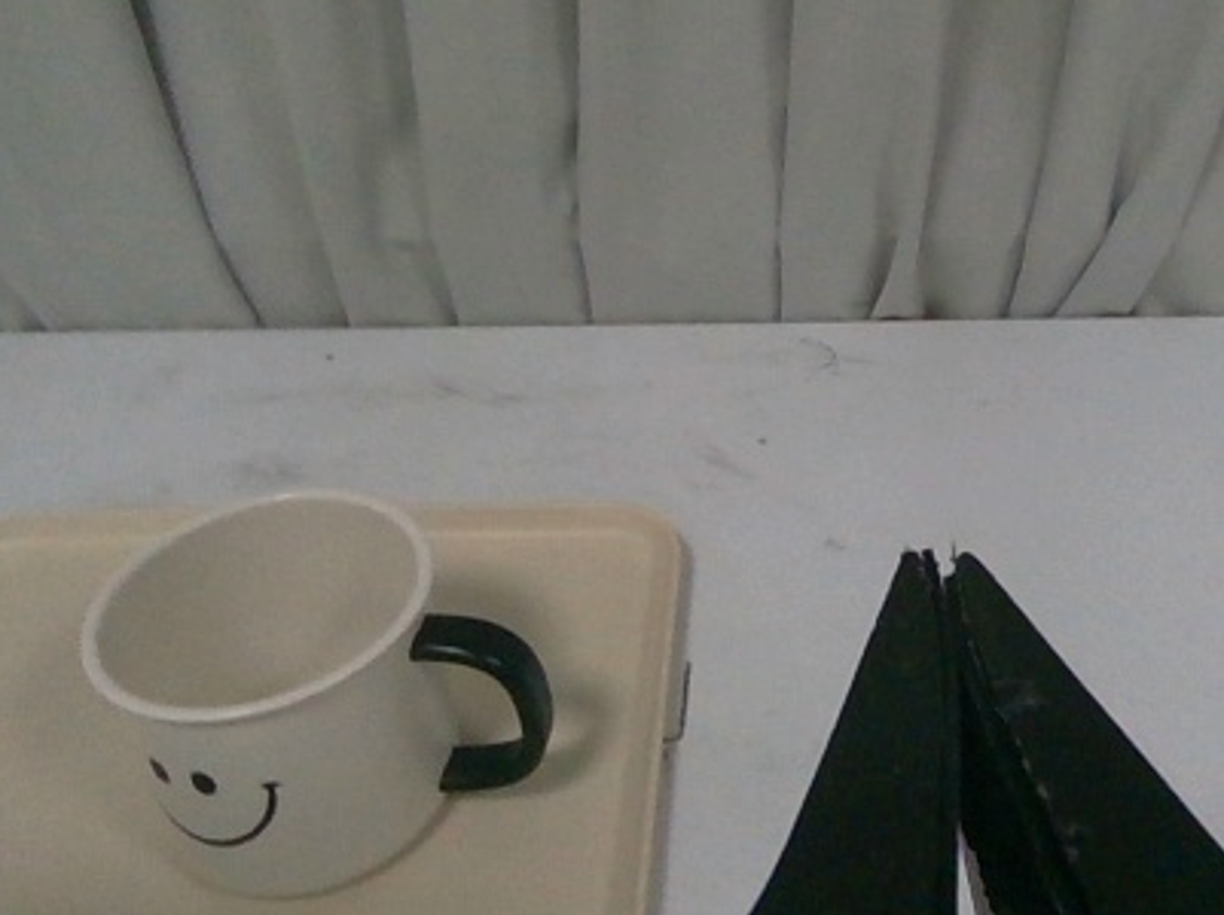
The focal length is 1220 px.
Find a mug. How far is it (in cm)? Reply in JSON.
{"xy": [264, 642], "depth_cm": 40.6}
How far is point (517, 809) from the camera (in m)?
0.39
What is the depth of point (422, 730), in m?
0.36
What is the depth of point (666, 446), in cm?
55.5
